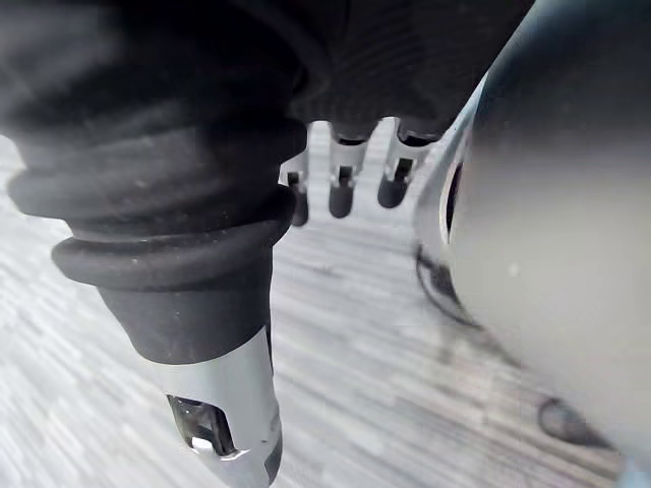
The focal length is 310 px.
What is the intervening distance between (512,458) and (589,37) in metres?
0.641

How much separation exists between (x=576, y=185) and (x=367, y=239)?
599 mm

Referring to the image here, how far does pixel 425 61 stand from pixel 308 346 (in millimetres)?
693

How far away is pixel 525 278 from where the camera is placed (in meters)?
0.099

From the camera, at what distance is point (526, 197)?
0.304 feet

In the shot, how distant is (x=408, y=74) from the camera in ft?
0.211

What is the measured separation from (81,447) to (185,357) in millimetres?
1416

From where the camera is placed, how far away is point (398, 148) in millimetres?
120

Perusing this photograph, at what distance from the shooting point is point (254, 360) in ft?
0.214

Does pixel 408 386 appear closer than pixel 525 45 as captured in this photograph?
No

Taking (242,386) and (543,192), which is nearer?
(242,386)

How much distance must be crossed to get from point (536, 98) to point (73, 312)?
148.7 cm

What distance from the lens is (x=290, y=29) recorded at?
0.150 feet

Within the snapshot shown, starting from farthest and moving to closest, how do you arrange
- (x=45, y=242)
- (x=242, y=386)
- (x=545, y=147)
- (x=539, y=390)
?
(x=45, y=242) → (x=539, y=390) → (x=545, y=147) → (x=242, y=386)

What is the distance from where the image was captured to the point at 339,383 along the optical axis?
66.2 cm

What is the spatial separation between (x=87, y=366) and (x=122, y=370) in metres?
0.203

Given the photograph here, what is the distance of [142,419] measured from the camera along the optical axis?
92.0 centimetres

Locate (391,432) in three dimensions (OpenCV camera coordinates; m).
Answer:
(0.142, 0.346, 0.603)

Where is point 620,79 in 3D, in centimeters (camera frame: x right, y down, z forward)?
(7.1, -4.1, 7.1)

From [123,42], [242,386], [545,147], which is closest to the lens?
[123,42]

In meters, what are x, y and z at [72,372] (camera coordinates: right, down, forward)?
(-0.899, 0.429, 1.120)

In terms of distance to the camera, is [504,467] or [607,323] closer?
[607,323]

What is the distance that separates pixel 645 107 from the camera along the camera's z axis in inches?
2.65
